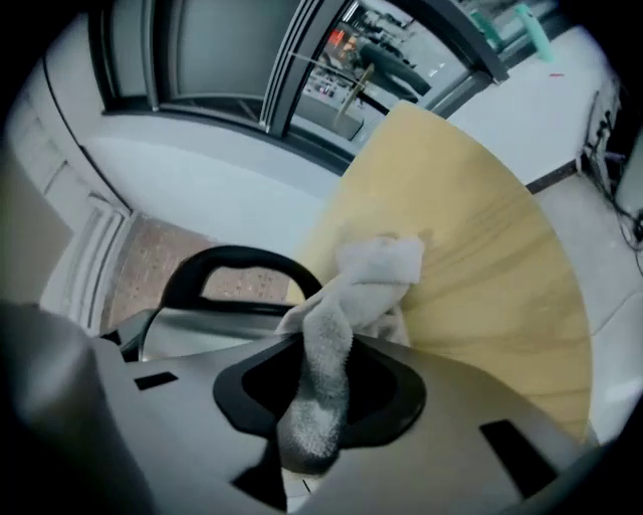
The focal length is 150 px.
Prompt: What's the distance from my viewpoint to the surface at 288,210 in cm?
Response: The surface at 288,210 lies at roughly 84.0 centimeters from the camera.

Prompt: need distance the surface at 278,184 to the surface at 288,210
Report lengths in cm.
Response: The surface at 278,184 and the surface at 288,210 are 18.8 centimeters apart.

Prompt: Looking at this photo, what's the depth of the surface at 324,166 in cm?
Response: The range from the camera to the surface at 324,166 is 77.8 centimeters.

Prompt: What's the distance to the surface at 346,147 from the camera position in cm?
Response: By my estimate, the surface at 346,147 is 89.3 centimeters from the camera.

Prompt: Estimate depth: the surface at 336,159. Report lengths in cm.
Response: The depth at the surface at 336,159 is 80.3 centimeters.

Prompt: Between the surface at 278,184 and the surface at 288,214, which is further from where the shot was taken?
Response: Ranking the surface at 288,214 and the surface at 278,184 by depth, the farther comes out as the surface at 288,214.

